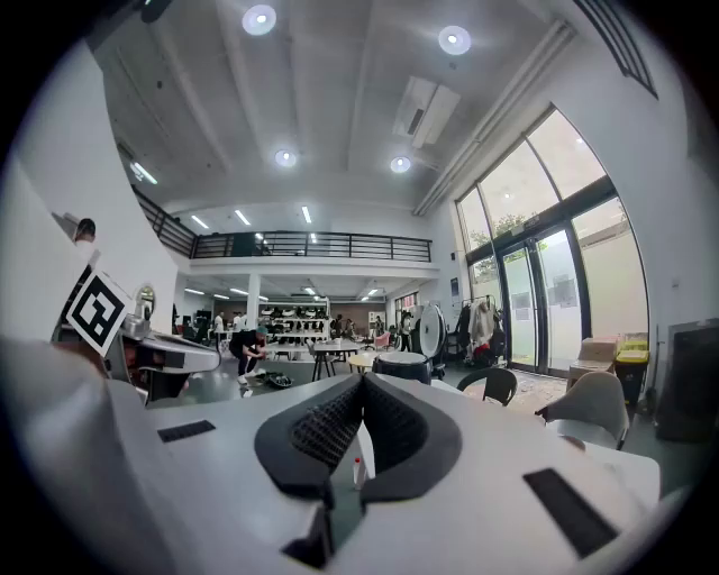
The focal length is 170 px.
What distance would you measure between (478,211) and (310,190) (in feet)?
19.38

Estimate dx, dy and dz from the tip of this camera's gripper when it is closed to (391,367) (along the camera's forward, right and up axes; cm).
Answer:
(63.4, 14.3, -30.0)

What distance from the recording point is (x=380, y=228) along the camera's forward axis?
6242mm

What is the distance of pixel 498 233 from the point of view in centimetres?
358.5

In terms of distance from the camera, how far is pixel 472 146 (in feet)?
10.31

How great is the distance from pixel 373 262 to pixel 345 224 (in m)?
1.92

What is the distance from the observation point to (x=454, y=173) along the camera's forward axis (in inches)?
162.51

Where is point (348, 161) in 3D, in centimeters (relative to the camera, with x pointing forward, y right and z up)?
(516.6, -45.7, 456.6)

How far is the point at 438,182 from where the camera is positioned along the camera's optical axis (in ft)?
15.17

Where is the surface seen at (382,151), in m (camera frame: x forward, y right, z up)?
(4.698, 0.680, 4.612)

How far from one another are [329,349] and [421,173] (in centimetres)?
655.2

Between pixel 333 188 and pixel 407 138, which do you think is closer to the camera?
pixel 407 138

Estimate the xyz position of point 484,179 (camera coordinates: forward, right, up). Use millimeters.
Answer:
(3764, 3522, 3211)

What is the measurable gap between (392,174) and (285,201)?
4217 mm

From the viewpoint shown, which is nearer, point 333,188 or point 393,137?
point 393,137

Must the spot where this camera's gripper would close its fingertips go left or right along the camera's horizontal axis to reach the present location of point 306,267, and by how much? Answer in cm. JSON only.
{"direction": "left", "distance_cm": 178.6}

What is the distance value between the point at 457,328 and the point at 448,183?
447.7 centimetres

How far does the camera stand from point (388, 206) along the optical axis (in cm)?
626.2

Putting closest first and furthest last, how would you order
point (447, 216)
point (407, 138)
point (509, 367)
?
point (509, 367)
point (407, 138)
point (447, 216)

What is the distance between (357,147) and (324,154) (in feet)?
3.93

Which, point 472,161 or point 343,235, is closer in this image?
point 472,161

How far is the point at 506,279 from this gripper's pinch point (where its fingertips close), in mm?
4841

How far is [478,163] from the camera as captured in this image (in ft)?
11.41

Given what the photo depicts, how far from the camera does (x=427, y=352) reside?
867 mm

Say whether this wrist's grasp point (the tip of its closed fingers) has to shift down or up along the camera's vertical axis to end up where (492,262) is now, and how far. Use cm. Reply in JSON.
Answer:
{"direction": "up", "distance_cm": 80.7}

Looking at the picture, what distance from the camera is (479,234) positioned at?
429.4cm

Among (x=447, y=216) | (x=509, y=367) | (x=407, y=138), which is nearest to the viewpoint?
(x=509, y=367)
